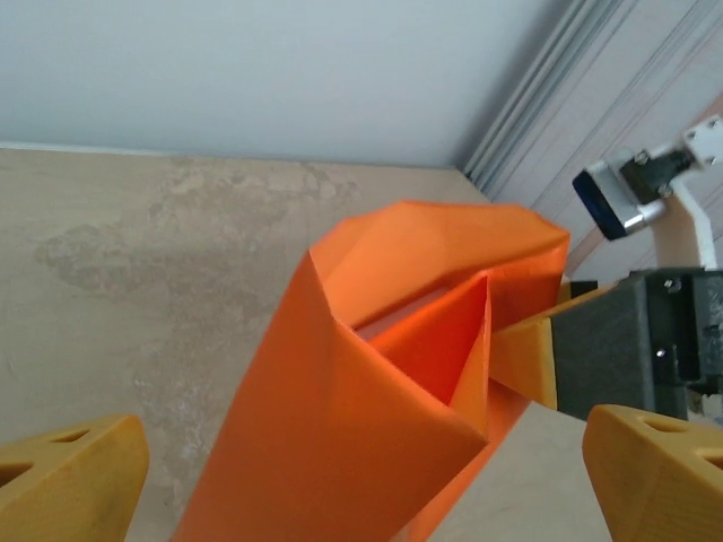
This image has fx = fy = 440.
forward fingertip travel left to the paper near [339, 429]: 1.0 cm
